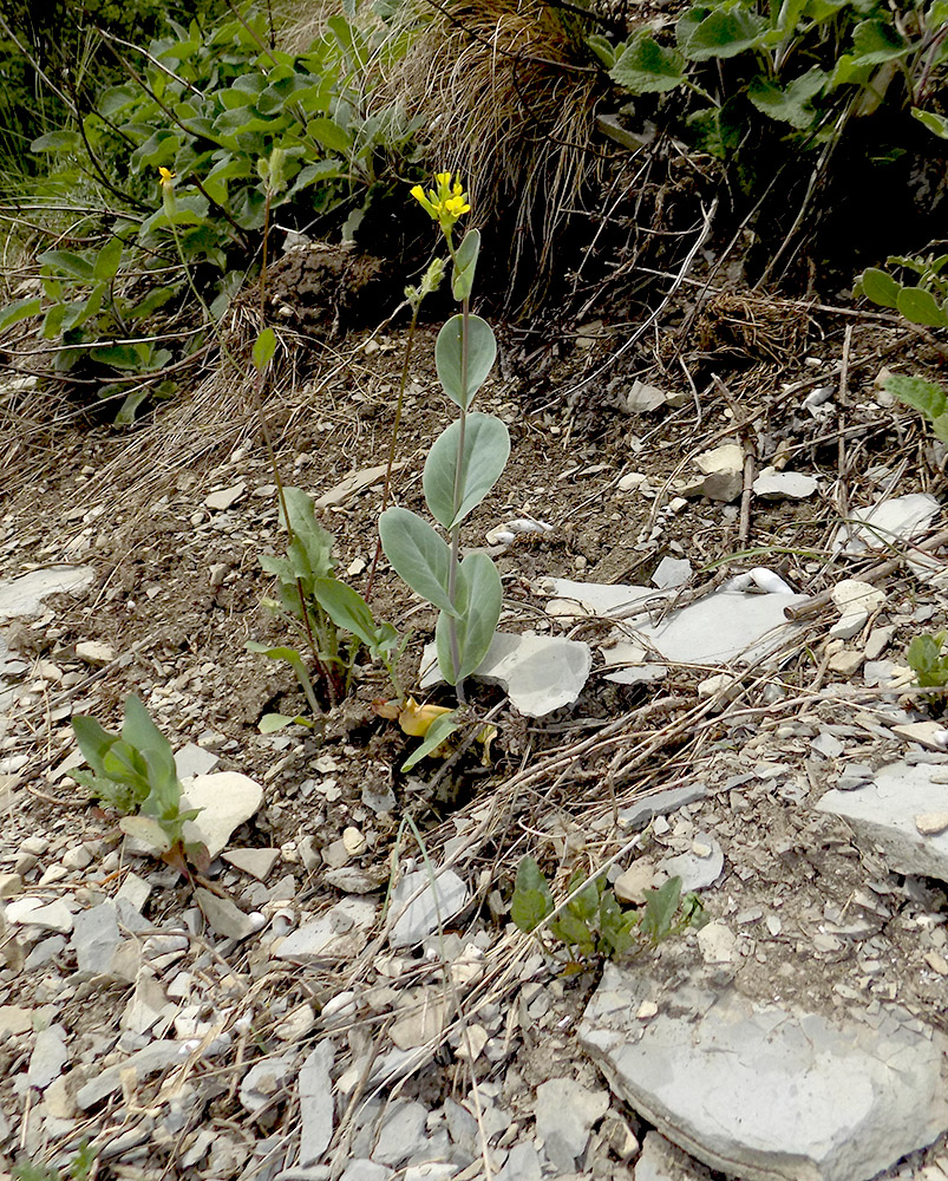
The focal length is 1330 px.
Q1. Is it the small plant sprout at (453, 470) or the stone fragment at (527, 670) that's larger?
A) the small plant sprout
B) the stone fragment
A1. A)

